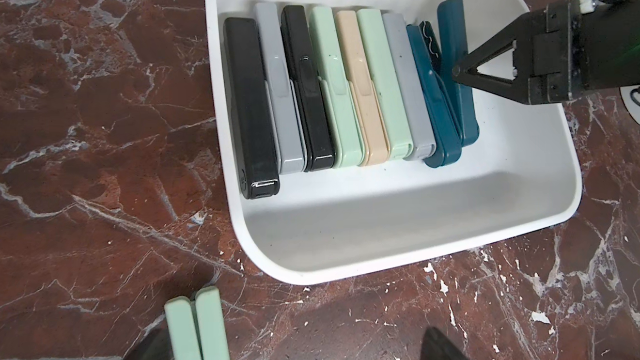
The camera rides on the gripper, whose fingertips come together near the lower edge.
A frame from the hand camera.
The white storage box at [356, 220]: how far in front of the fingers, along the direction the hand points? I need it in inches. roughly 7.5 in
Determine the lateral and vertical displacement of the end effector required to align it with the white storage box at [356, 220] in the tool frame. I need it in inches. 2.3 in right, then 3.9 in down
